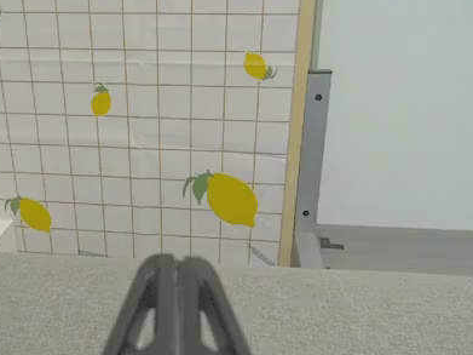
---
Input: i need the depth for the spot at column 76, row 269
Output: 16.2 inches
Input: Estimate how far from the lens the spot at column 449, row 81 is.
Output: 42.0 inches
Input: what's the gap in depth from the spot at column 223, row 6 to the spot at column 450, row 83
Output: 8.9 inches
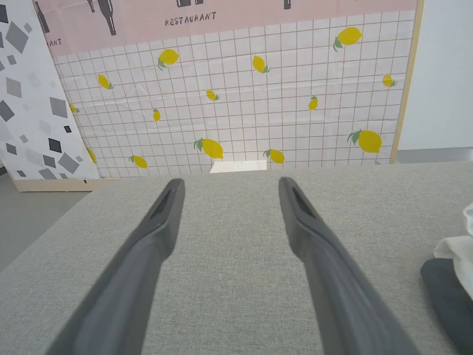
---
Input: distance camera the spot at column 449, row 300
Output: 7.7 inches
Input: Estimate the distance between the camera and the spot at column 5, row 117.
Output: 39.4 inches
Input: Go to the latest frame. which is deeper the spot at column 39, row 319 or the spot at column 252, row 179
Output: the spot at column 252, row 179
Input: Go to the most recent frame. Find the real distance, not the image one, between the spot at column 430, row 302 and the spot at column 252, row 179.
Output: 10.6 inches
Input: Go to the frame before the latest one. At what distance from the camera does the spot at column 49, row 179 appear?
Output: 37.4 inches
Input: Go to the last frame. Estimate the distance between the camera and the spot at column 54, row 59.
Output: 33.7 inches
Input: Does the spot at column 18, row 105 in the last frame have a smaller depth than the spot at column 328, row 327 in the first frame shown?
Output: no
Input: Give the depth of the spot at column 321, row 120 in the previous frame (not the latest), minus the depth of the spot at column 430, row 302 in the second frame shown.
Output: 33.6 inches
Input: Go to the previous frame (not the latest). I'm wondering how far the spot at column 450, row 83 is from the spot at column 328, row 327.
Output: 31.7 inches
